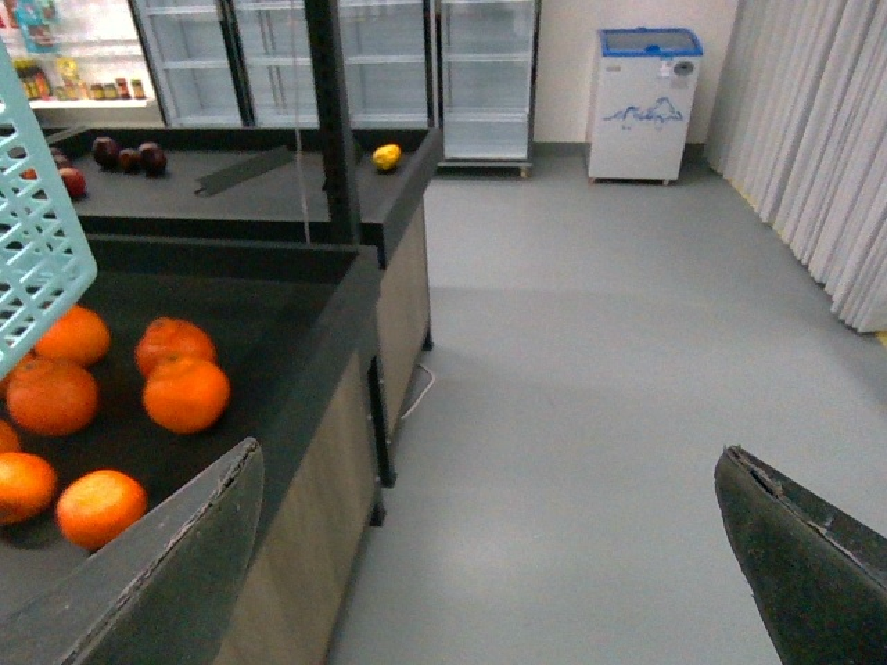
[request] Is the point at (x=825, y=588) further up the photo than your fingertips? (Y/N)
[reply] N.
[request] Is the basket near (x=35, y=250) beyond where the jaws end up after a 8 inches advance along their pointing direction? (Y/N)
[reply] Y
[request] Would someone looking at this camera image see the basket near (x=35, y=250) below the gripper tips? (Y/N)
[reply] N.
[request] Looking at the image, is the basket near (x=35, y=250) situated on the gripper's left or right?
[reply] Left, no doubt.
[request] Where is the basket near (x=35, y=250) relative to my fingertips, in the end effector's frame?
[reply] You'd move 11.3 inches left, 2.5 inches down and 10.8 inches forward.
